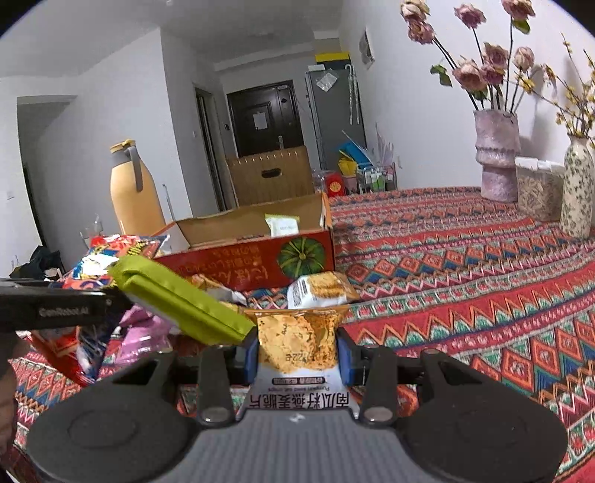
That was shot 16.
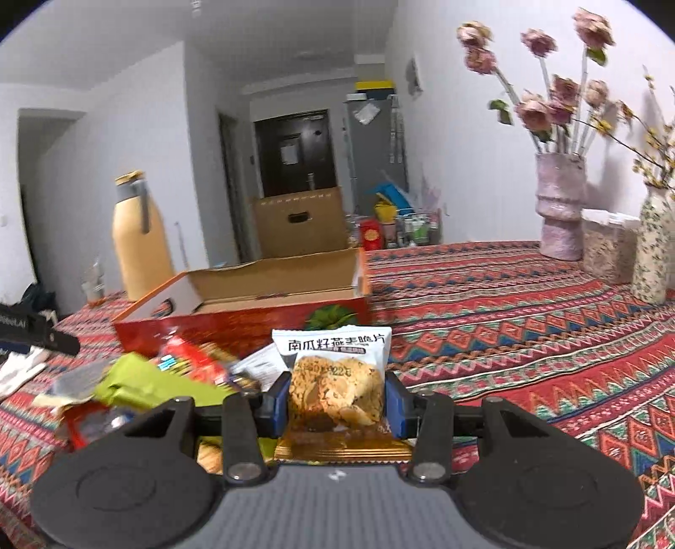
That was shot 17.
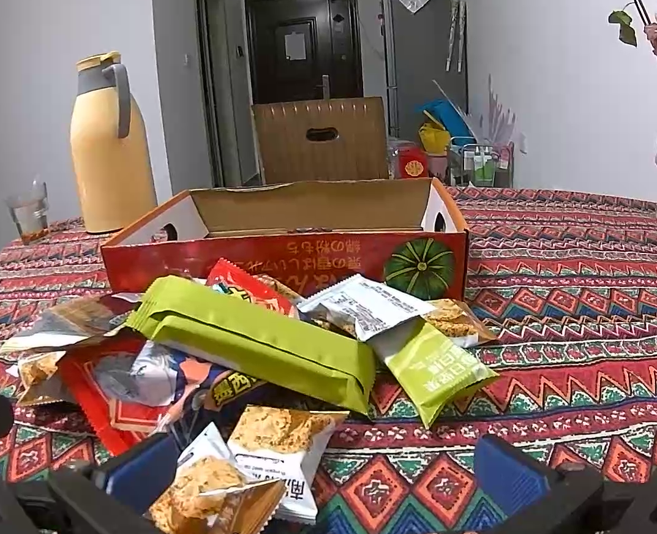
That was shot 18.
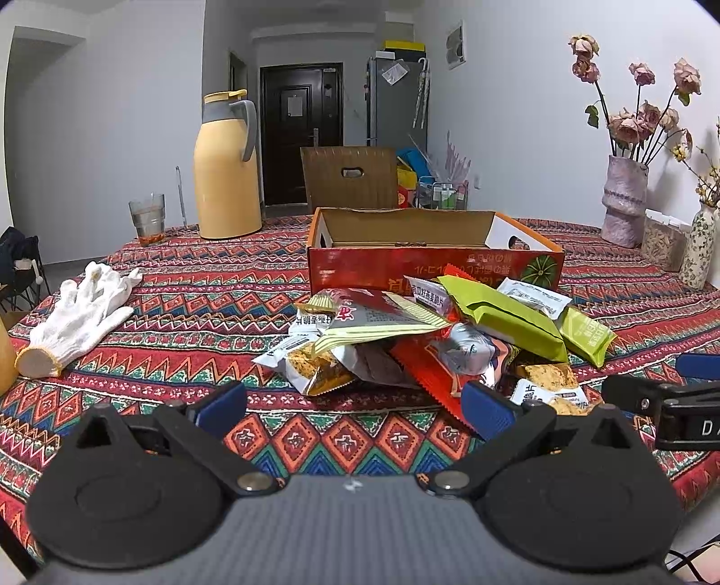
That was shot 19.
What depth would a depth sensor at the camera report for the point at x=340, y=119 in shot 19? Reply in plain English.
The point at x=340, y=119 in shot 19 sits about 171.7in away.
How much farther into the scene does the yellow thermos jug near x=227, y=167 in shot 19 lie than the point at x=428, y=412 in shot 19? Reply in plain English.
Depth difference is 14.0in.
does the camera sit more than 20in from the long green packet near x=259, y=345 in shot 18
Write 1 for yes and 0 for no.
0
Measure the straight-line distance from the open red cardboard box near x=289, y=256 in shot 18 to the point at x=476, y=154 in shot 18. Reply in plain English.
Looks like 71.9in.
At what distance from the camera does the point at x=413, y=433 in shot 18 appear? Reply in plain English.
Approximately 9.6in.
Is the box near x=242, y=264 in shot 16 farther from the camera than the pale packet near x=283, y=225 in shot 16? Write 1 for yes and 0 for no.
0
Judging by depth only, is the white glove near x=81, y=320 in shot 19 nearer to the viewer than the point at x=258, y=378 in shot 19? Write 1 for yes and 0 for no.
0
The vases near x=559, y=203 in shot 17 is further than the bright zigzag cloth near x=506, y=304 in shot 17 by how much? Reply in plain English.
Something like 4.5in.
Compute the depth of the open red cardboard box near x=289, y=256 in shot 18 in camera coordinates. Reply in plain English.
The depth is 14.6in.
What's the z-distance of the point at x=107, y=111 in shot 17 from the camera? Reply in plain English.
About 84.2in.
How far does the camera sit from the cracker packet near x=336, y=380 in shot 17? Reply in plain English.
Maybe 4.9in.
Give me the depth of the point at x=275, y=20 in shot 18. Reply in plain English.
174.4in.
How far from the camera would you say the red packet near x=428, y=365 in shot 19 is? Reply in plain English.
Estimated at 8.5in.
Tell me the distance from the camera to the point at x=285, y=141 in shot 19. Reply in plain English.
174.7in or so.
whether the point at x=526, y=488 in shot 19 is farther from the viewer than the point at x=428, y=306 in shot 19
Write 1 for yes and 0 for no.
0
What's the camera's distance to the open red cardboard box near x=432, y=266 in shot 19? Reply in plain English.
Estimated at 14.5in.
